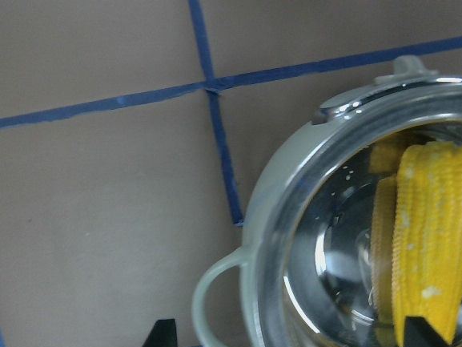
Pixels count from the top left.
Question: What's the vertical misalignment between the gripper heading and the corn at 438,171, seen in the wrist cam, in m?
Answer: 0.062 up

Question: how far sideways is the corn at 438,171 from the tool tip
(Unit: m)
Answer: 0.114 right

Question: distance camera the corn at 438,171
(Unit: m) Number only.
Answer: 0.259

